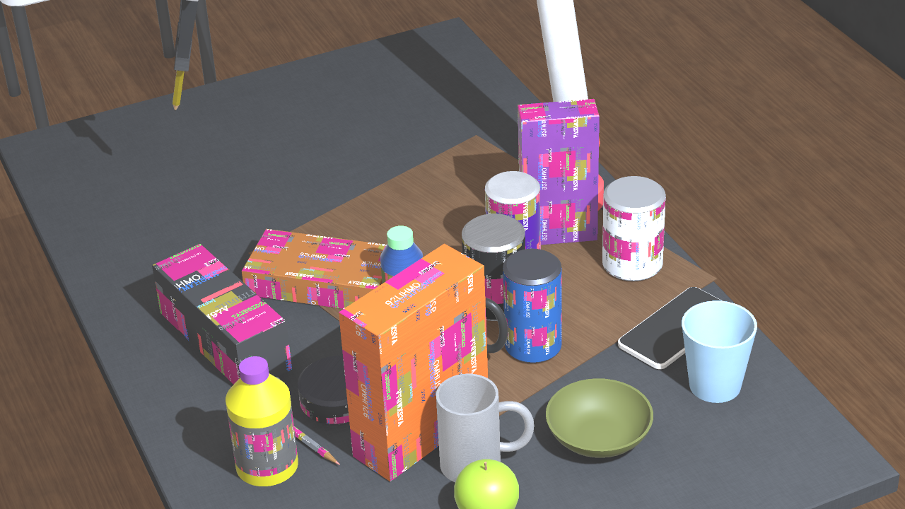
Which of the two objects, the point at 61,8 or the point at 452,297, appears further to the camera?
the point at 61,8

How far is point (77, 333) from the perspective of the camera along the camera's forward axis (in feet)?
11.50

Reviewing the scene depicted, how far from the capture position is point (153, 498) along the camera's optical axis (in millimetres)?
3134

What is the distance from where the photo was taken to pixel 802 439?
6.383 feet

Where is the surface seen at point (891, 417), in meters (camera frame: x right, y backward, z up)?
(0.792, -3.227, -0.294)

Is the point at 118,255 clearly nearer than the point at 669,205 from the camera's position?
Yes

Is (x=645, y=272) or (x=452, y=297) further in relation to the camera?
(x=645, y=272)

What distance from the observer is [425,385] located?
6.199 ft

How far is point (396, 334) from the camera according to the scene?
5.949 ft

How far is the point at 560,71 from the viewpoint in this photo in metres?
2.16

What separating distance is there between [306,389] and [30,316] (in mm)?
1705

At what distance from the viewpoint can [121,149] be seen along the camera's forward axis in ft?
8.04

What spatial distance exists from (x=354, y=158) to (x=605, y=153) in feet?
5.24

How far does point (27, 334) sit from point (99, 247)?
1.30 metres

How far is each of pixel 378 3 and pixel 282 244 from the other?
2391 mm

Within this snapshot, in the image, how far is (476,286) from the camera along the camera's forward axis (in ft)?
6.18

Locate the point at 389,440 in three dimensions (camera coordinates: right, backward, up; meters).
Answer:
(-0.067, -1.881, -0.196)
